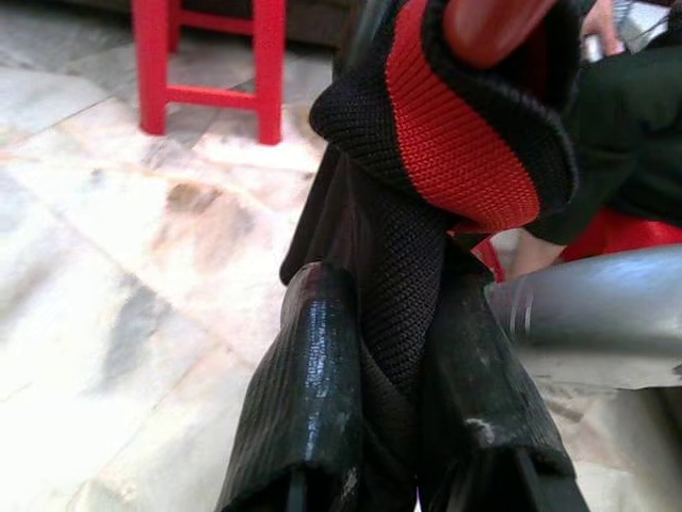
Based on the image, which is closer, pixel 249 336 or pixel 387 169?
pixel 387 169

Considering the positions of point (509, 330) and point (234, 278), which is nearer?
point (509, 330)

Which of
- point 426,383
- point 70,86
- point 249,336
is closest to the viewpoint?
point 426,383

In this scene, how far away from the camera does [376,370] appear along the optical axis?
0.065m

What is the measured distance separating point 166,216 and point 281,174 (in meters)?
0.300

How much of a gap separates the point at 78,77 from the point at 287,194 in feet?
1.920

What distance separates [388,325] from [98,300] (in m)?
0.858

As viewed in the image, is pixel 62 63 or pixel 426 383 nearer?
pixel 426 383

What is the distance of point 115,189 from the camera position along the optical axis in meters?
0.917

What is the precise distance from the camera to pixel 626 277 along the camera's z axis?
0.939 ft

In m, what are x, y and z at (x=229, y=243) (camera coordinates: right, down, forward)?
(-0.252, -0.025, 0.931)

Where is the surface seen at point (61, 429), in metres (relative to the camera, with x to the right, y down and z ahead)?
(-0.446, 0.272, 0.668)

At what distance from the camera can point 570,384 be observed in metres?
0.331

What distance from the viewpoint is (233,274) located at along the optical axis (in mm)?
895

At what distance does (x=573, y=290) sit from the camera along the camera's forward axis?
30.6 centimetres

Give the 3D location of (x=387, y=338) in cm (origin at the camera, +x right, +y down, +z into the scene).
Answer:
(0.6, 1.3, 6.6)

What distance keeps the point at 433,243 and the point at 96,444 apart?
2.597 ft

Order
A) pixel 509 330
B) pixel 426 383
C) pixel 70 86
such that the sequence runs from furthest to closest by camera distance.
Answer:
pixel 70 86 → pixel 509 330 → pixel 426 383

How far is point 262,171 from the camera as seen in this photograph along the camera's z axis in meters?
1.067

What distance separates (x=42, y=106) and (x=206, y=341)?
0.683 metres

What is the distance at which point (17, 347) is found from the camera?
27.90 inches

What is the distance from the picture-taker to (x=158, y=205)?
3.047ft

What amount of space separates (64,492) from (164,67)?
807 mm
